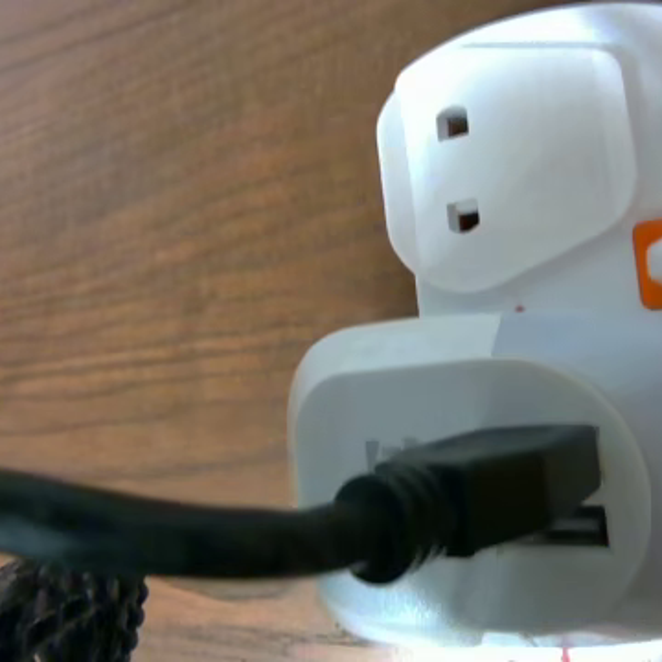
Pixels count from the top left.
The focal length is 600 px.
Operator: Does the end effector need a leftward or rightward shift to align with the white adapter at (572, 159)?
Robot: Right, as far as I can tell.
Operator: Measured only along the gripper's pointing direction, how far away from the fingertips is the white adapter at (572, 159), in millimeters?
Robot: About 37 millimeters.
